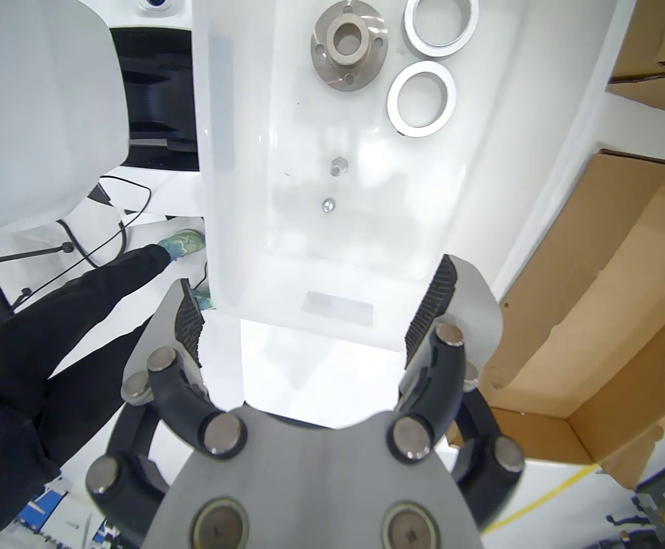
depth of the spot at pixel (407, 234) - 239mm
distance camera to the metal flange at (349, 51) - 171mm
the metal flange at (349, 51) to the spot at pixel (499, 319) dist - 199mm
estimated depth of the spot at pixel (179, 267) - 1245mm
the spot at pixel (316, 129) camera distance - 207mm
the spot at pixel (499, 319) depth (from camera) - 84mm
Euclidean the spot at pixel (179, 267)–the spot at pixel (407, 234) - 1280mm
